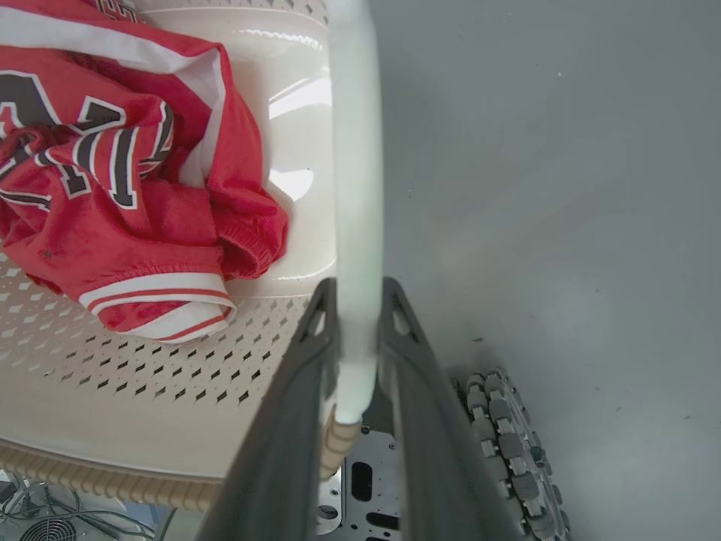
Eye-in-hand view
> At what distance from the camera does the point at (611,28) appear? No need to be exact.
0.35 m
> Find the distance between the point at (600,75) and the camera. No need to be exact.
0.37 m
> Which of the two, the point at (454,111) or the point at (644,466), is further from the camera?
the point at (644,466)
